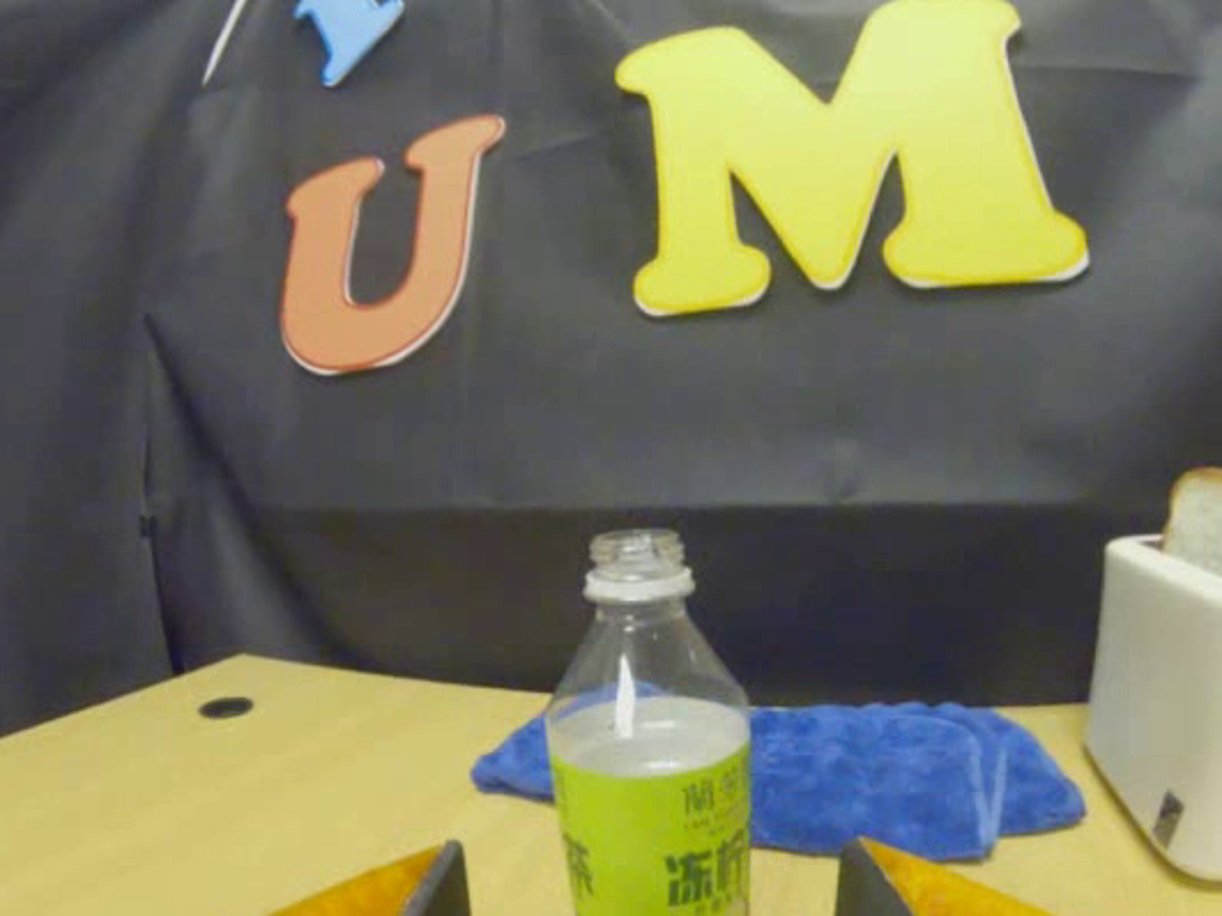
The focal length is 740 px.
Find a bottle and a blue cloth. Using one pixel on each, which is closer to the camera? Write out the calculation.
Bottle: at (645, 707), depth ≈ 20.1 cm
Blue cloth: at (921, 776), depth ≈ 40.0 cm
Compare the depths: 20.1 < 40.0
Answer: bottle
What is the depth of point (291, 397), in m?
0.764
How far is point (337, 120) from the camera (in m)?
0.761
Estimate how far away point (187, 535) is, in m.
0.881
